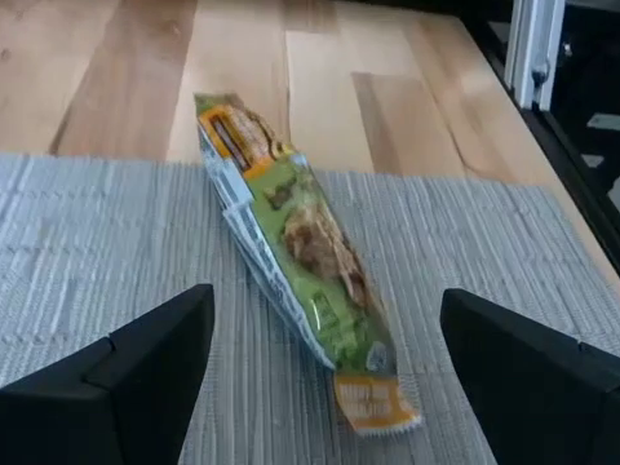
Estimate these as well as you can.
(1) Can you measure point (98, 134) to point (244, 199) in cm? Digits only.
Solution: 9.1
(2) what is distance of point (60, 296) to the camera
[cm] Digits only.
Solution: 12.9
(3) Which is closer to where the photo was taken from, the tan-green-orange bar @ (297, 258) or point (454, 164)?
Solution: tan-green-orange bar @ (297, 258)
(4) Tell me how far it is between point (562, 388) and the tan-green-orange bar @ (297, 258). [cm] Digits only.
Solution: 6.7
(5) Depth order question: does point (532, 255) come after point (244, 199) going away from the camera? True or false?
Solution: True
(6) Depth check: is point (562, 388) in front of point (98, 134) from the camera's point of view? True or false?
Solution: True
